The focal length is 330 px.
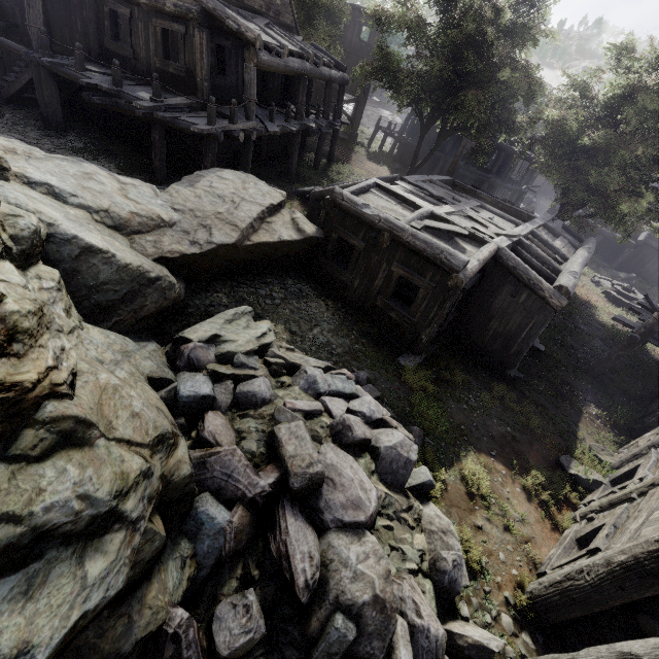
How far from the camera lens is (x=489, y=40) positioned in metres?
16.8

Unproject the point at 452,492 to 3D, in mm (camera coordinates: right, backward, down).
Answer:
(2508, -6715, 3326)

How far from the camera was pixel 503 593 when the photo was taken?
5.53 meters

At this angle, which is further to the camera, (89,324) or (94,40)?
(94,40)

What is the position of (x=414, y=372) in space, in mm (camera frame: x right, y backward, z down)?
(2280, -8844, 1147)

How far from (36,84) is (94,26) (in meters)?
3.21

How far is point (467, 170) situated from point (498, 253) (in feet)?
75.3

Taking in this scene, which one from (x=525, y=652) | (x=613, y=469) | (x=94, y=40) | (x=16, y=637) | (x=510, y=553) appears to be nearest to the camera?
(x=16, y=637)

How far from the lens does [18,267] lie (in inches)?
168

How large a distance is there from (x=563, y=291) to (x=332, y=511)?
28.1 ft

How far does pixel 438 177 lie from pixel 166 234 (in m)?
12.5

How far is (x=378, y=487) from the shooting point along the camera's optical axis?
538cm

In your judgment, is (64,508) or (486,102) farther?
(486,102)

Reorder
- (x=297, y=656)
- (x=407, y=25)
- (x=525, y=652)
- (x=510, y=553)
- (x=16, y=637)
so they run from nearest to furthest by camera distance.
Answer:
(x=16, y=637), (x=297, y=656), (x=525, y=652), (x=510, y=553), (x=407, y=25)

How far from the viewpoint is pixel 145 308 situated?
6418 millimetres

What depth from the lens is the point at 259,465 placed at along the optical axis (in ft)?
16.0

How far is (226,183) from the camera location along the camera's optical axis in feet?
32.5

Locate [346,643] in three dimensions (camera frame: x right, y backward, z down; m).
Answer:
(0.19, -3.63, 3.45)

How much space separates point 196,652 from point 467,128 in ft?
92.5

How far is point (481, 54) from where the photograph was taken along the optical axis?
17.3 metres

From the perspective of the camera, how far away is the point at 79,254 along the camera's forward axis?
5.39 metres

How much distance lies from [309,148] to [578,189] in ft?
56.5

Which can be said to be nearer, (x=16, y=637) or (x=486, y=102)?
(x=16, y=637)
